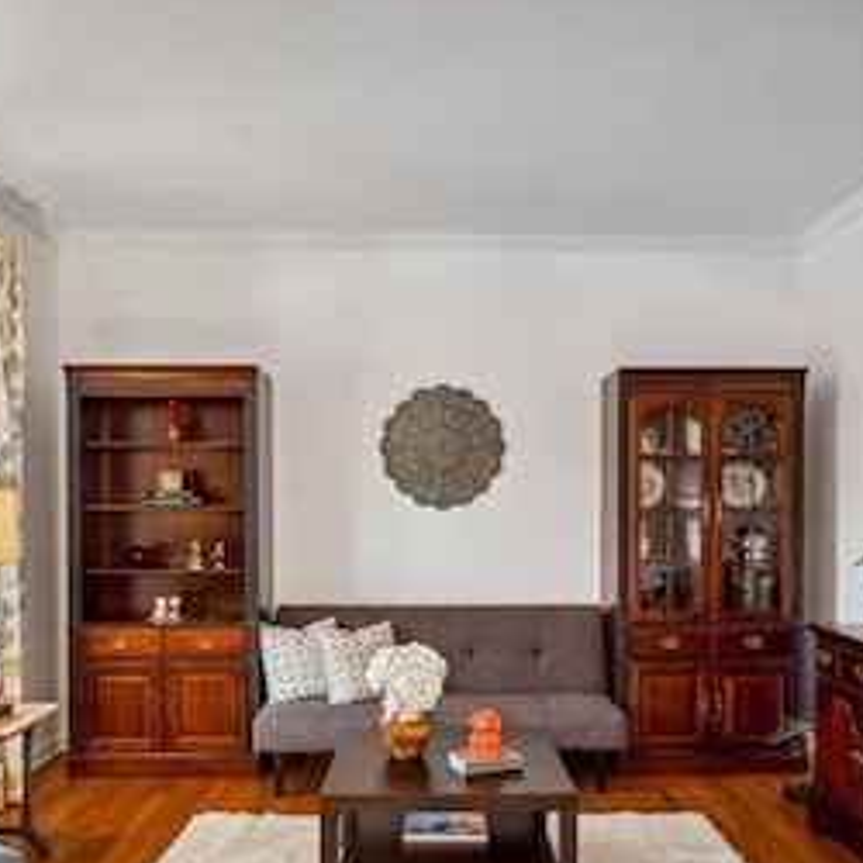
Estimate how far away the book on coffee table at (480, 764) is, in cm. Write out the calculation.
Edge pixels: (447, 763), (524, 762)
True size: about 25.6 cm
Apparent size = sqrt((524 - 447)^2 + (763 - 762)^2) = 77 px
Focal length: about 1070 px
Distance = focal length * true size / apparent size = 1070 * 25.6 / 77 = 355.7 cm
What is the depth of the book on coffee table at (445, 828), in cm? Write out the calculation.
Edge pixels: (401, 829), (488, 830)
True size: about 29.4 cm
Apparent size = sqrt((488 - 401)^2 + (830 - 829)^2) = 87 px
Distance = focal length * true size / apparent size = 1070 * 29.4 / 87 = 361.6 cm
